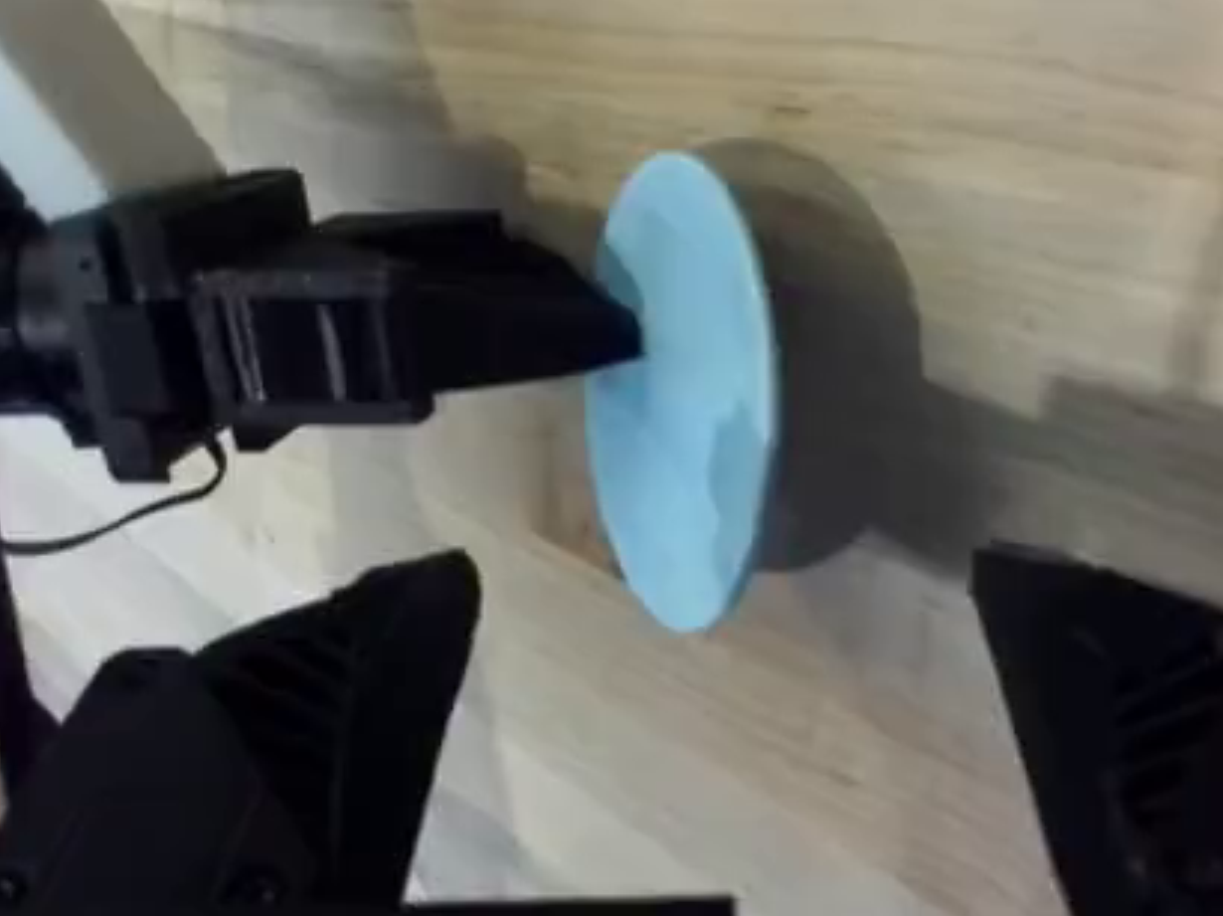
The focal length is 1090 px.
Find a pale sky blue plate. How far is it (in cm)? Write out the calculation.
Pixel: (681, 407)
Opposite edges: (681, 156), (681, 631)
Apparent size = 631 - 156 = 475 px
Physical size ~ 11.3 cm
Depth = focal length * physical size / apparent size = 1090 * 11.3 / 475 = 25.9 cm
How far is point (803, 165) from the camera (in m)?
0.26
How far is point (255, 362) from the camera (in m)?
0.26
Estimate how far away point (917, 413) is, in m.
0.26
